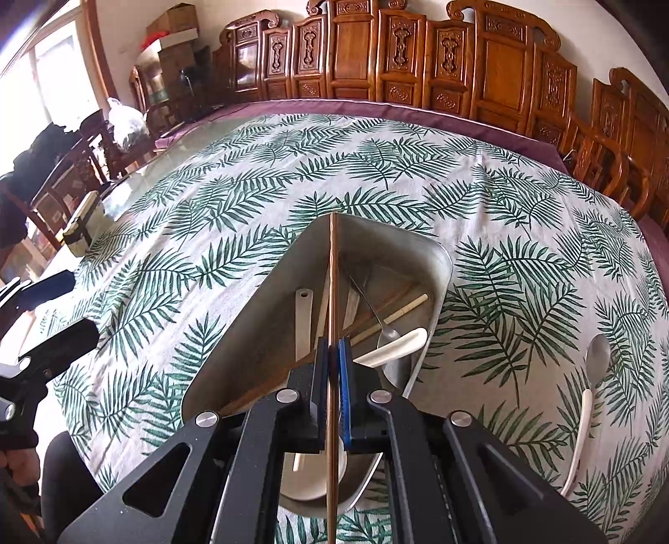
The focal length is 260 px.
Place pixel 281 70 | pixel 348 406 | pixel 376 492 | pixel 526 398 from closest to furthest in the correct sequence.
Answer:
pixel 348 406
pixel 376 492
pixel 526 398
pixel 281 70

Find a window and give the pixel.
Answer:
(39, 84)

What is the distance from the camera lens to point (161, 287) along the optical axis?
0.263 meters

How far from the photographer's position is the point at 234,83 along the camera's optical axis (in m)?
1.228

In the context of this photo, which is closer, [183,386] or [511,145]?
[183,386]

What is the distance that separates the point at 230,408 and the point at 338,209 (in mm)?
247

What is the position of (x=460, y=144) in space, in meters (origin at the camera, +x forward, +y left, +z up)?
(0.415, -0.254, 0.274)

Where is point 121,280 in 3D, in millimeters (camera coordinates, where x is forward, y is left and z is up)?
(283, 309, 4)

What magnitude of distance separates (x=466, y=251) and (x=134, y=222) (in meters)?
0.537

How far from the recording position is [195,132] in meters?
0.655

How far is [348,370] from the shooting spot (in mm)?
96

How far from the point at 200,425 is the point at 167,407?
0.573 ft

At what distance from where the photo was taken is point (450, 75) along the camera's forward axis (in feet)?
2.463

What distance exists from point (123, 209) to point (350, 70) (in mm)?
1153

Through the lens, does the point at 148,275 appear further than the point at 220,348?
Yes

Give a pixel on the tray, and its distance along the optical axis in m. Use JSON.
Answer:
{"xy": [259, 327], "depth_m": 0.191}

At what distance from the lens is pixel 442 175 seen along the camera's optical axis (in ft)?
1.137

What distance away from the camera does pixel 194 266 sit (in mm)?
278

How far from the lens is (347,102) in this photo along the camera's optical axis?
0.958 m
